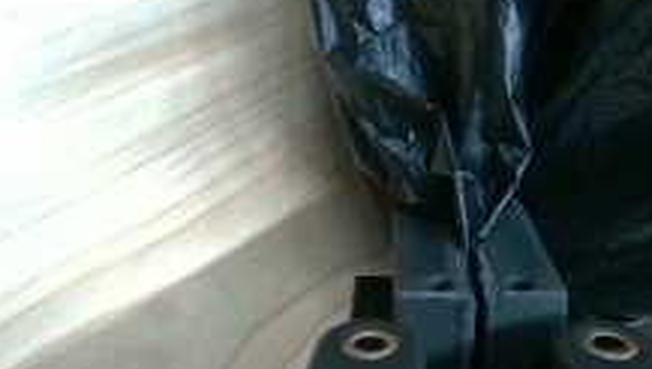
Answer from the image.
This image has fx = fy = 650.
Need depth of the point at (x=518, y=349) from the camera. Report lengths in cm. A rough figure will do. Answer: 8 centimetres
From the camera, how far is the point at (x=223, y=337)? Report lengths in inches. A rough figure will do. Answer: 4 inches
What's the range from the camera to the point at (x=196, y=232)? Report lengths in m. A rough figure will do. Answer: 0.11 metres
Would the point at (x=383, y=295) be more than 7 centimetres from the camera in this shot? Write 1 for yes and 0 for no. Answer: 1
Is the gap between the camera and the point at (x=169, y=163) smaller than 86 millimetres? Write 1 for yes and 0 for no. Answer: 0
